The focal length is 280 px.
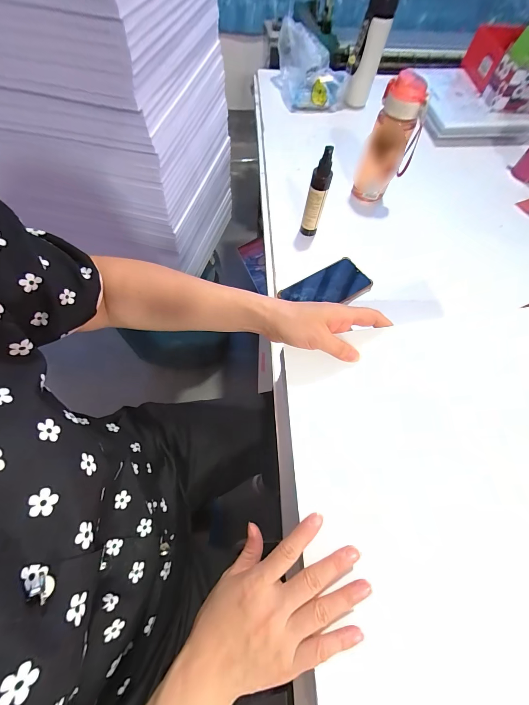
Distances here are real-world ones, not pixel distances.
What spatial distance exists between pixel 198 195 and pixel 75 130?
0.242 m

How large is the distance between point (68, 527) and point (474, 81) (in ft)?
4.493

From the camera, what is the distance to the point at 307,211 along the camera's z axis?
0.538 metres

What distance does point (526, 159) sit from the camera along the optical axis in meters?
0.716

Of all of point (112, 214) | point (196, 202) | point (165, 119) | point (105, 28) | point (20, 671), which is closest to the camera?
point (20, 671)

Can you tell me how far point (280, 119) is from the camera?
2.750ft

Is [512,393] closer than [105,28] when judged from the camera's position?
No

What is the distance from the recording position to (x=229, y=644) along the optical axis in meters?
0.238

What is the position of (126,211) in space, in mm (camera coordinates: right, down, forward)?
(-247, -252, 509)

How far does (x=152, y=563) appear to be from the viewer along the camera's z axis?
11.35 inches

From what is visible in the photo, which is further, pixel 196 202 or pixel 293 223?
pixel 293 223

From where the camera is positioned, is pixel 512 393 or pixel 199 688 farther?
pixel 512 393

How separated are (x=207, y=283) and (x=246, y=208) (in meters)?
1.502

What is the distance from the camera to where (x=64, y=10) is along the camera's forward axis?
0.979 feet

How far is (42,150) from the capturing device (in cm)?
43.9

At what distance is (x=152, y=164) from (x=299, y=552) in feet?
1.736

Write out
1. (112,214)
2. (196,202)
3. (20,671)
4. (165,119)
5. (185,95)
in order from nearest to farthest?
1. (20,671)
2. (165,119)
3. (185,95)
4. (112,214)
5. (196,202)

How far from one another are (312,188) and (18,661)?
61.1cm

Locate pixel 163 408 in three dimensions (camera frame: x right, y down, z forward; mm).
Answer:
(-171, 95, 480)

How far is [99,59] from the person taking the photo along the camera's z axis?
320 millimetres

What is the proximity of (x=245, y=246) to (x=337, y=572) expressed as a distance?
1328 millimetres

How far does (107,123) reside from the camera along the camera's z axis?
38.0cm

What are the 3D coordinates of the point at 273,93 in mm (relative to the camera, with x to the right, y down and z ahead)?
(29, -813, 892)
